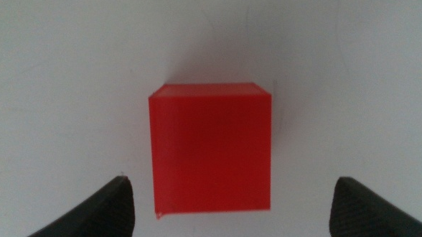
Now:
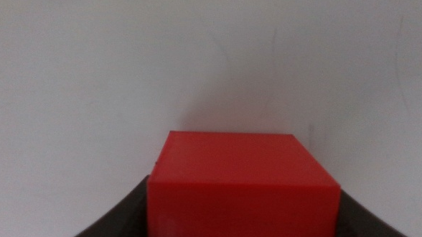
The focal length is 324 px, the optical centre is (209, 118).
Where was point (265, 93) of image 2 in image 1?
[242, 54]
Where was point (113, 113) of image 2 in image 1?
[126, 68]
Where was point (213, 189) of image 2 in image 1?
[201, 104]
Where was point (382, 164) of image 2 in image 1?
[330, 110]
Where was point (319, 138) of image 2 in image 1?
[282, 90]
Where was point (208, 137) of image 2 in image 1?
[199, 86]
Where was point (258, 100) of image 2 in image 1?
[237, 60]
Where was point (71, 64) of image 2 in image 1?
[96, 29]
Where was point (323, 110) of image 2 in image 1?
[285, 68]
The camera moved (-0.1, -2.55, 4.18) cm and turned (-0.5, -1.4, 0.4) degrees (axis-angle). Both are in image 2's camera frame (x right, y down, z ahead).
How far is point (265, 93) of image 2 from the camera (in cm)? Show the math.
In image 1: (242, 54)
Lens distortion: small
With the camera's turn undone = (242, 54) rotated by (0.5, 1.4, -0.4) degrees = (250, 51)
Disparity in y = 51 - 93 = -42 px
Pixels from centre = 51 - 118 = -67 px
Depth = (focal length * move down - pixels from centre * move ahead) / disparity = (324 * (-2.55) - (-67) * 4.18) / (-42) = (-826.2 - (-280.06)) / (-42) = -546.14 / (-42) = 13.0 cm
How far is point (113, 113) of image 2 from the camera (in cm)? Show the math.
In image 1: (126, 68)
Lens distortion: small
With the camera's turn undone = (126, 68) rotated by (0.5, 1.4, -0.4) degrees = (134, 66)
Disparity in y = 66 - 113 = -47 px
Pixels from centre = 66 - 118 = -52 px
Depth = (focal length * move down - pixels from centre * move ahead) / disparity = (324 * (-2.55) - (-52) * 4.18) / (-47) = (-826.2 - (-217.36)) / (-47) = -608.84 / (-47) = 13.0 cm
